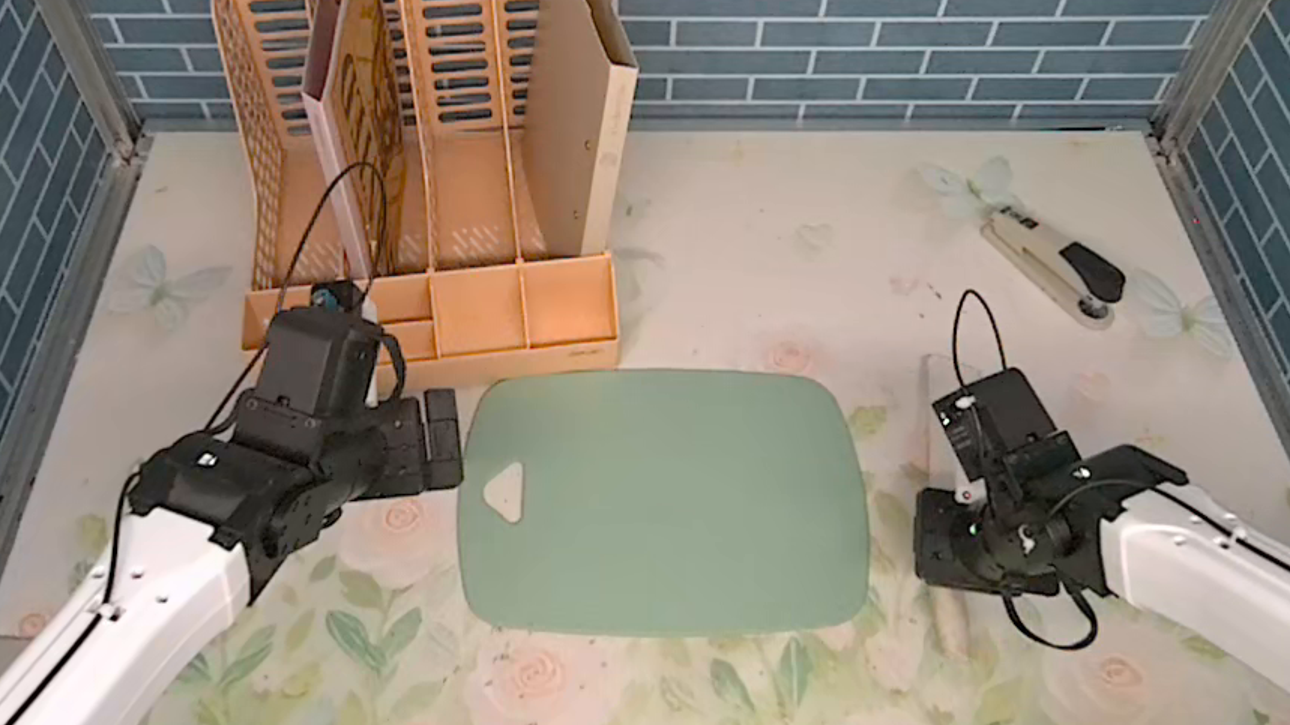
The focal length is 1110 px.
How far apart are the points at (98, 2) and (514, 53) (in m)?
0.43
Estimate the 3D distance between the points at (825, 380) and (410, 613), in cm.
42.3
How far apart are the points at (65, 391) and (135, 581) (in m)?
0.59
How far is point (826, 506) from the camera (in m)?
0.95
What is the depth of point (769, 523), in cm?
93.4
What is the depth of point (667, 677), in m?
0.86
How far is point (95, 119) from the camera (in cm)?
122.5
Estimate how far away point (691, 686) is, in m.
0.85
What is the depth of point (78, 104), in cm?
120.0
